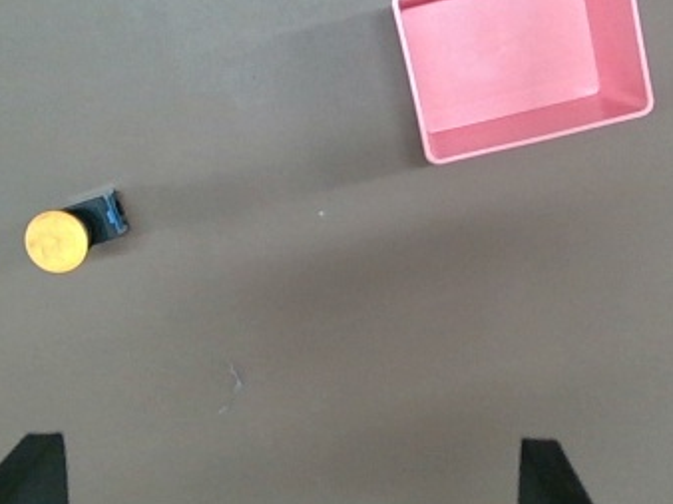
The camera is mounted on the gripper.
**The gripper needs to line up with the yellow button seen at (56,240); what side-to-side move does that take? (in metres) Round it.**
left: 0.17

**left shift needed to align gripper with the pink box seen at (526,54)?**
no

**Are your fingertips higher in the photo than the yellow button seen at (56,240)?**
no

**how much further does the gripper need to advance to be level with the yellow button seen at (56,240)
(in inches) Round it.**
12

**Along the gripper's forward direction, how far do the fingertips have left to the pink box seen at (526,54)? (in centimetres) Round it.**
38

